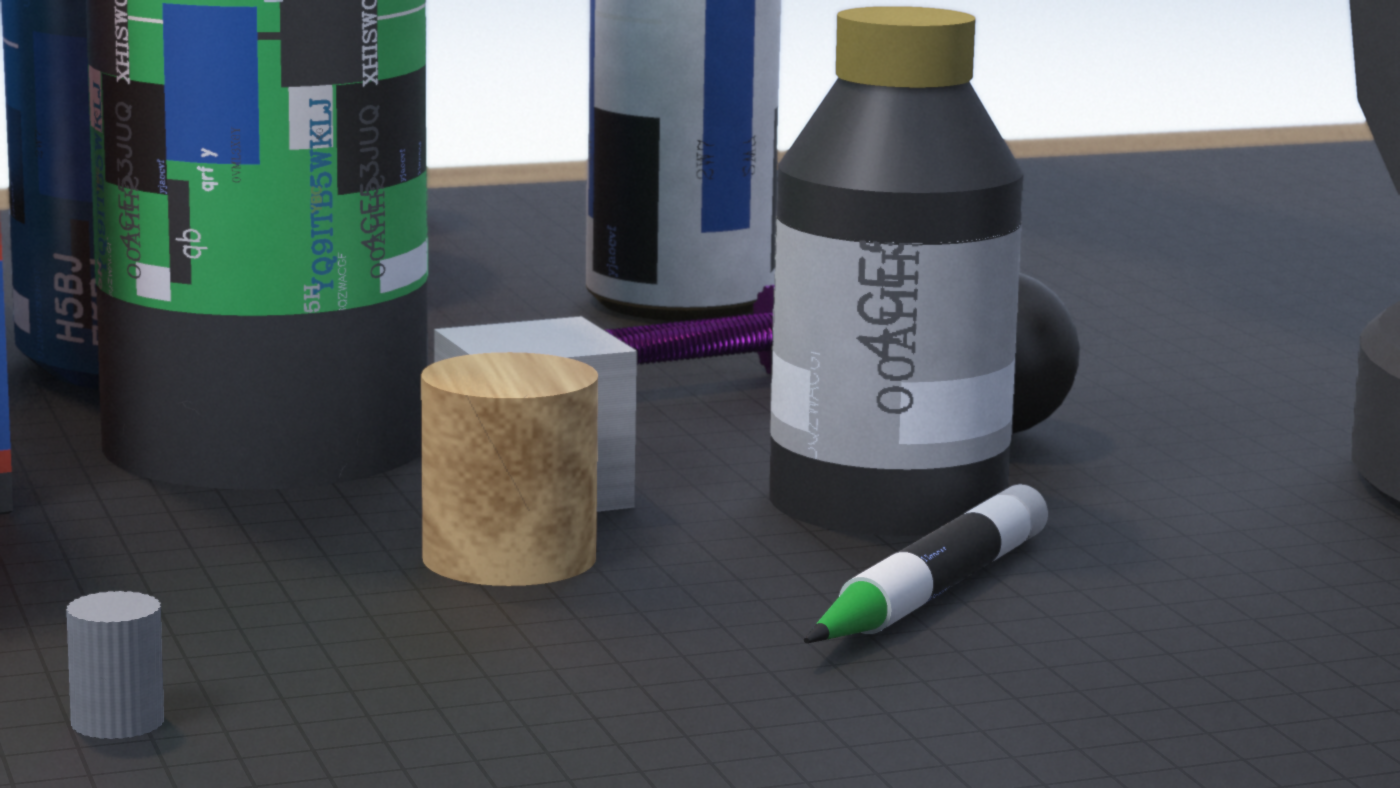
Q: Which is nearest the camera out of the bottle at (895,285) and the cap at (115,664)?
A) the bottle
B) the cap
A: B
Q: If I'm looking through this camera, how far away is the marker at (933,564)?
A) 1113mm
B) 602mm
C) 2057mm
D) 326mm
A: B
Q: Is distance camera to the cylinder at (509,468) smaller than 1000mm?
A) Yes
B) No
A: A
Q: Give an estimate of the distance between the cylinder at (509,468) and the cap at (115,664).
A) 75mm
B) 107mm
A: B
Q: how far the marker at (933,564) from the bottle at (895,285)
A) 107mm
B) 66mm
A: B
